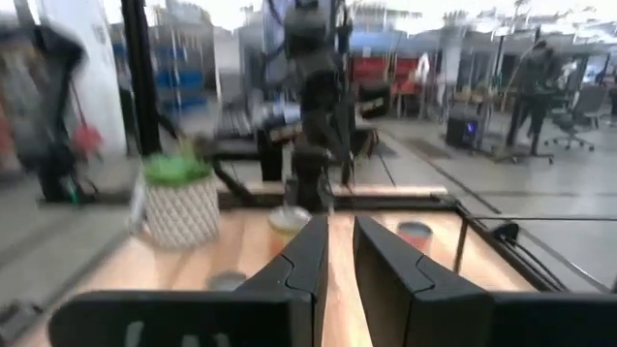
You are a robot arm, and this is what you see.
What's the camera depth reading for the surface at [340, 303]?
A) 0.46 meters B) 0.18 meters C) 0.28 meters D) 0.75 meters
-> A) 0.46 meters
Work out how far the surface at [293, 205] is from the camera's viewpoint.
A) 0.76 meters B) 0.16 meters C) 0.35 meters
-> A) 0.76 meters
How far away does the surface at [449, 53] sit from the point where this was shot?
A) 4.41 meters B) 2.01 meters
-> A) 4.41 meters
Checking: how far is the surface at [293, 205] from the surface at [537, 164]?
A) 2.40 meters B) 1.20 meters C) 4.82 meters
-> C) 4.82 meters
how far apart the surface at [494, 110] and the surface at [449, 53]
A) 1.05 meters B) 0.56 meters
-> A) 1.05 meters
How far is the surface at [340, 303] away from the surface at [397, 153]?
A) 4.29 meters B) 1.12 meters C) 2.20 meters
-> A) 4.29 meters
